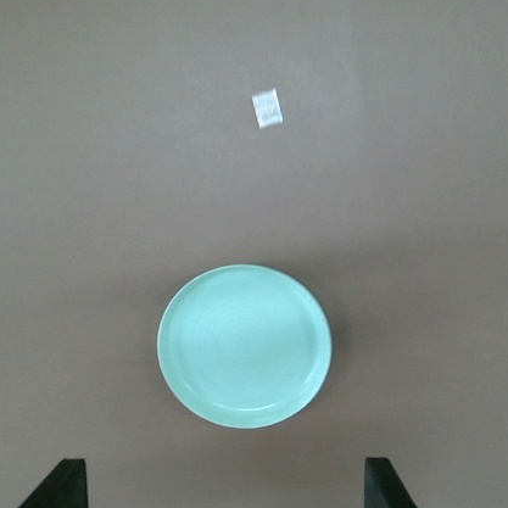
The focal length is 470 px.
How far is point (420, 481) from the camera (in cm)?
55.9
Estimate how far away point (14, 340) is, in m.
0.528
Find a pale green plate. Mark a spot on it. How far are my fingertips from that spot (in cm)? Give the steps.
Where the fingertips would meet: pixel (226, 468), depth: about 16.4 cm
Pale green plate: pixel (245, 333), depth: about 51.6 cm
Ahead = object depth - fingertip depth = 51.6 - 16.4 = 35.2 cm
Right of the fingertips: about -0.1 cm
Down from the fingertips: about -1.6 cm
Straight-line distance = sqrt(ahead^2 + right^2 + down^2) = sqrt(35.2^2 + (-0.1)^2 + (-1.6)^2) = 35.2 cm
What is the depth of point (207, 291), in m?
0.505
